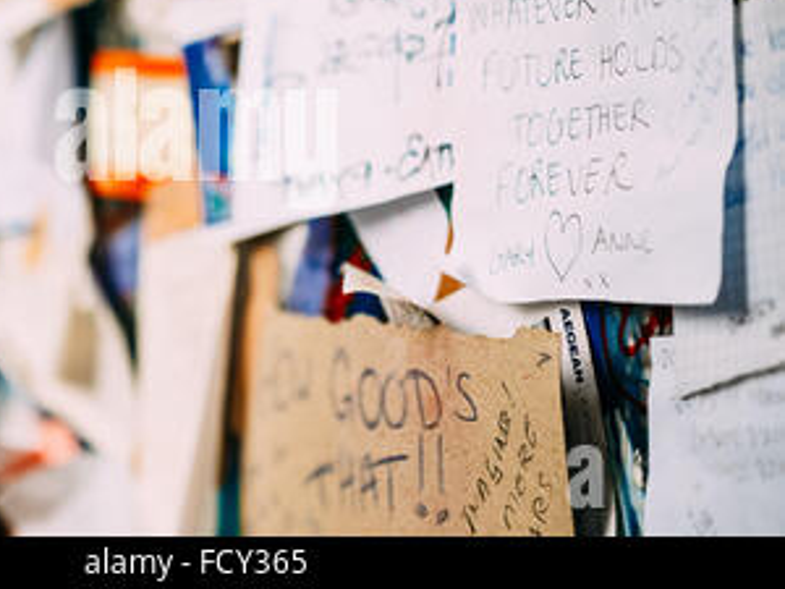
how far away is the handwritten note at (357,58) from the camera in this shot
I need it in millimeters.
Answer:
905 millimetres
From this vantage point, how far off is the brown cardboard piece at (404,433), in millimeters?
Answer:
872 millimetres
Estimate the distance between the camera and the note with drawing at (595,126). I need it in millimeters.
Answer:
790 millimetres
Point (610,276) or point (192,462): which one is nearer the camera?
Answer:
Point (610,276)
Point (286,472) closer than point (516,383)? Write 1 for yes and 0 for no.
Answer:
0
